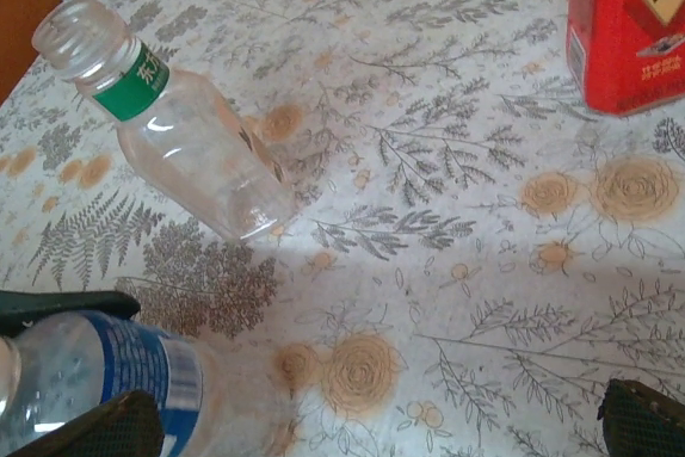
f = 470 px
<question>In the direction the gripper is pointing, would moving 1.6 inches take the fingertips beyond the blue label near (153,360)? Answer yes or no.</question>
<answer>No</answer>
<question>Should the gripper translate right or left in the image frame to decrease separation from the blue label near (153,360)?</question>
<answer>Left</answer>
<question>Which way should the gripper move sideways to get away from the slim bottle near (183,140), left or right?</question>
<answer>Right</answer>
